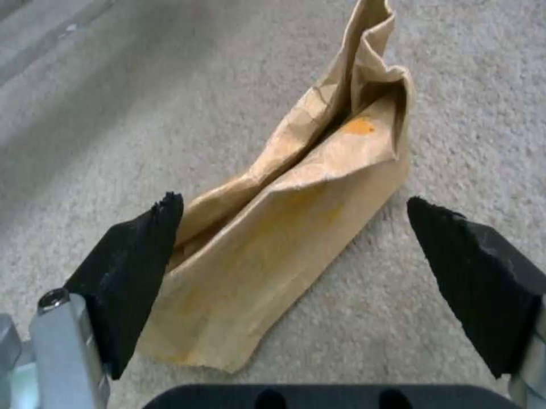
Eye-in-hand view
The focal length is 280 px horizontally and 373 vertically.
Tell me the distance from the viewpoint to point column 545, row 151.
Somewhere near 16.9 cm.

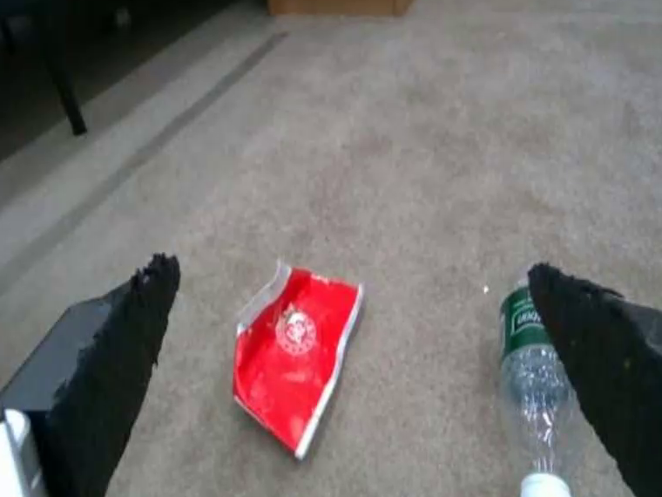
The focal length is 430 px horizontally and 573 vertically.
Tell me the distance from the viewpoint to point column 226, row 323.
Somewhere near 46.9 cm.

